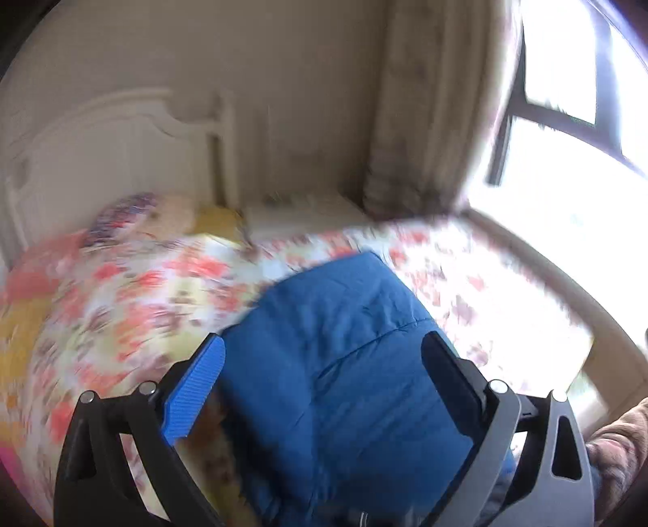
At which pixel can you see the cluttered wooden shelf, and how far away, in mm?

I can't tell, because I don't see any cluttered wooden shelf.

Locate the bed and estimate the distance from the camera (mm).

(466, 284), 469 millimeters

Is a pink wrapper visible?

no

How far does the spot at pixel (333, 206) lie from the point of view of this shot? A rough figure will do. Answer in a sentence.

It's about 1129 millimeters away.

